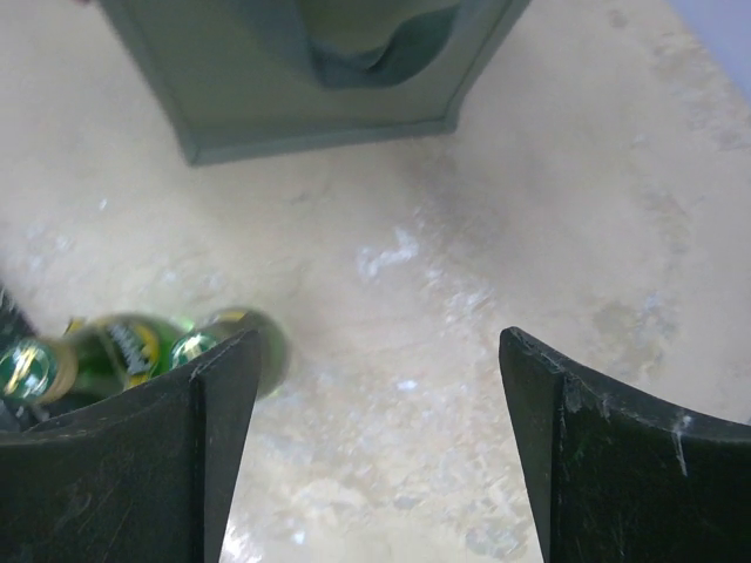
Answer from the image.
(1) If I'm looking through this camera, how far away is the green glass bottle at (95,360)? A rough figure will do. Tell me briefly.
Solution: Somewhere near 23 cm.
